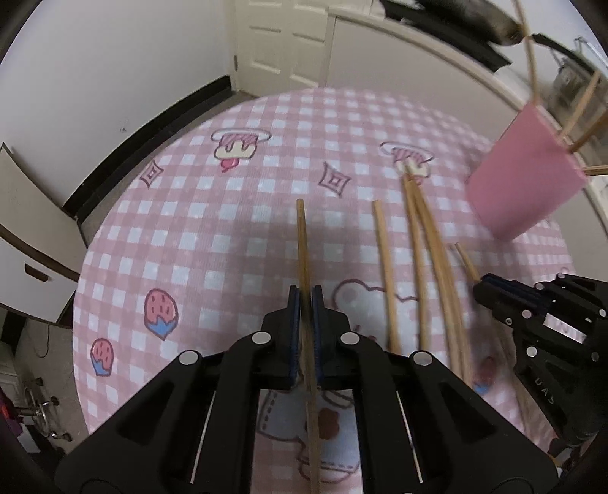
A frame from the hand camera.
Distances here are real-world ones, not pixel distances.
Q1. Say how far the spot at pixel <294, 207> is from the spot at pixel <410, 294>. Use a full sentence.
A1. As the crow flies, the spot at pixel <294, 207> to the spot at pixel <410, 294> is 3.8 in.

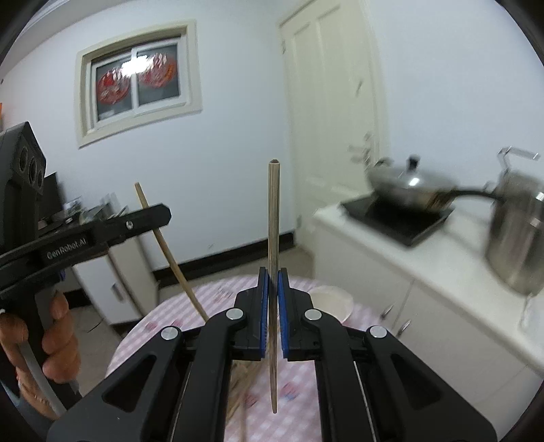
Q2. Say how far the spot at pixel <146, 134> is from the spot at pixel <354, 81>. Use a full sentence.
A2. As the crow flies, the spot at pixel <146, 134> to the spot at pixel <354, 81> is 54.9 in.

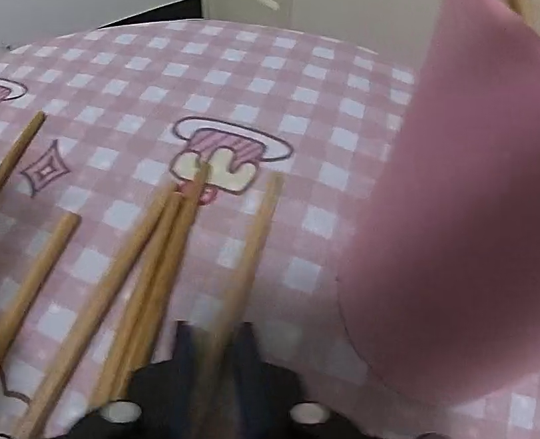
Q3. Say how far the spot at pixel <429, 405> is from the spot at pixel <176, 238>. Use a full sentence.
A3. As the crow flies, the spot at pixel <429, 405> to the spot at pixel <176, 238> is 4.1 in.

